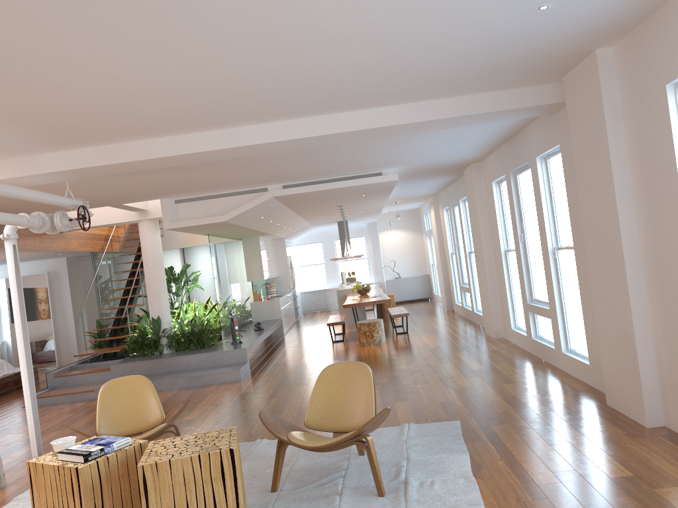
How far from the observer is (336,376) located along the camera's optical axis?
4405mm

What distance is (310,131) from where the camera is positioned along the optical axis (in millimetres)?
5202

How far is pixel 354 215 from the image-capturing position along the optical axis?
14.3 metres

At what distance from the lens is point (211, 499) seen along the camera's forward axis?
10.9 feet

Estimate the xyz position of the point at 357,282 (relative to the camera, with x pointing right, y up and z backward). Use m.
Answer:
(0.48, -0.74, -15.44)

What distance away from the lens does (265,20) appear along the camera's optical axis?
3056mm

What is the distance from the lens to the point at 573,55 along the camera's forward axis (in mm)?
4382

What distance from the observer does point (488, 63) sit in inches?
170

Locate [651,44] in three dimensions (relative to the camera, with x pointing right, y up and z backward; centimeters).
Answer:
(201, 135, -378)

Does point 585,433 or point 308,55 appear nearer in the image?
point 308,55

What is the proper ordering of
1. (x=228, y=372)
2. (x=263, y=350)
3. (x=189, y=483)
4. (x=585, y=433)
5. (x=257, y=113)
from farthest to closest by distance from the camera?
(x=263, y=350) → (x=228, y=372) → (x=257, y=113) → (x=585, y=433) → (x=189, y=483)

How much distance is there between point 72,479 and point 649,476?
11.1 ft

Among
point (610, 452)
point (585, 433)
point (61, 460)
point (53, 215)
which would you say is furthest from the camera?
point (53, 215)

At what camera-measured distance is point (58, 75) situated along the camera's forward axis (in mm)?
3449

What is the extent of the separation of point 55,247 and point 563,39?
8.42 meters

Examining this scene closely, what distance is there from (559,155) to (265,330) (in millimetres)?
6719

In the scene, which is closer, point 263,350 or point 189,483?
point 189,483

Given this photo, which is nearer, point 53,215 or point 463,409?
point 463,409

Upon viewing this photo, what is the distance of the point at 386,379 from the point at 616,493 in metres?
3.93

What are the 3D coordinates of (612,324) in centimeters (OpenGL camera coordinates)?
(217, -56, -465)

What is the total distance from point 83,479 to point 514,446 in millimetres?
2891

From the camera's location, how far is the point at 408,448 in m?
4.46

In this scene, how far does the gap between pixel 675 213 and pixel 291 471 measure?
316cm
